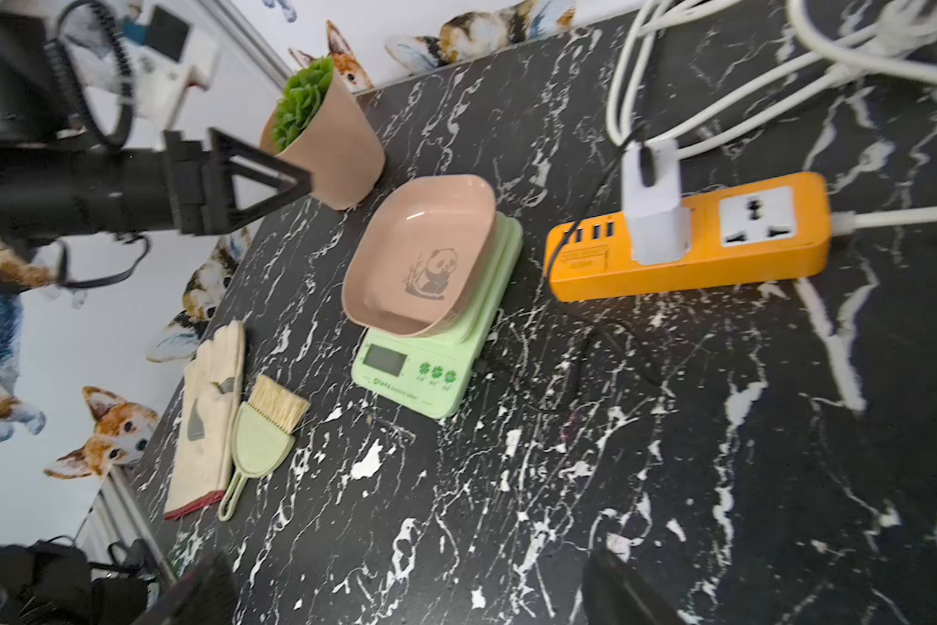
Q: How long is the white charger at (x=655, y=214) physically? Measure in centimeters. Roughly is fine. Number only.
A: 7
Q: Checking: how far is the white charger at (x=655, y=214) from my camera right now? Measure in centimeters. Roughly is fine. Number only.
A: 24
